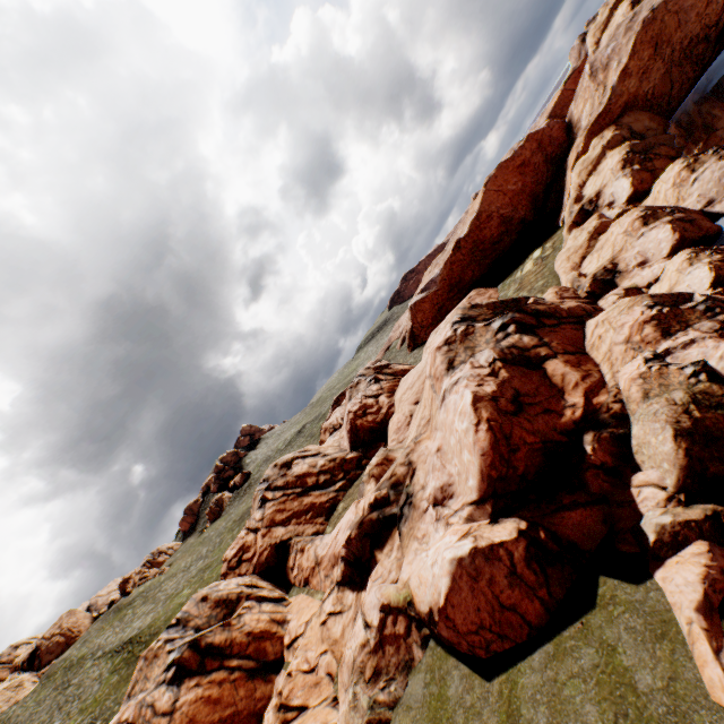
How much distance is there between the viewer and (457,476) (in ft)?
57.8

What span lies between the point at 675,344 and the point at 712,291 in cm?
566

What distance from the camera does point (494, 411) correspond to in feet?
49.4

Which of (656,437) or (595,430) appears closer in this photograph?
(656,437)

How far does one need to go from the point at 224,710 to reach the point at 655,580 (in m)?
21.9

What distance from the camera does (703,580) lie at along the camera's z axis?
9.00 m

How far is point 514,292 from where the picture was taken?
128 feet

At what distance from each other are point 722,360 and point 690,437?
9.42 ft

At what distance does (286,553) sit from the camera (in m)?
31.4

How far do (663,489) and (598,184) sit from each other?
3071cm

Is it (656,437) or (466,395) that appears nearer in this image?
(656,437)

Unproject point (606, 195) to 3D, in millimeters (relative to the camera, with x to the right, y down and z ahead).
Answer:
(20699, -14102, 30594)

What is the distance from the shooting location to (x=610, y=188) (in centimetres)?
3041

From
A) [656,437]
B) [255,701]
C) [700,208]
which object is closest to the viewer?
[656,437]

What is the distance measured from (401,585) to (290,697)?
7.64 metres

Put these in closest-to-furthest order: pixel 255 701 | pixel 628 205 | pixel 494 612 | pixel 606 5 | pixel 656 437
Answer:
pixel 656 437
pixel 494 612
pixel 255 701
pixel 628 205
pixel 606 5

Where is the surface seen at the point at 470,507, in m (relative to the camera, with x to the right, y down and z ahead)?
(4.65, 6.26, 15.58)

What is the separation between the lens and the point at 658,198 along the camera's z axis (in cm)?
2497

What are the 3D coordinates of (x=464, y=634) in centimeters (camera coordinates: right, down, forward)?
(362, 962, 1280)

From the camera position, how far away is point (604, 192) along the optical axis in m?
31.0

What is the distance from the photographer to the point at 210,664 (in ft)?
69.7

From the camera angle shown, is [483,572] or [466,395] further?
[466,395]

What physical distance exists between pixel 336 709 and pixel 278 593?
45.9 ft
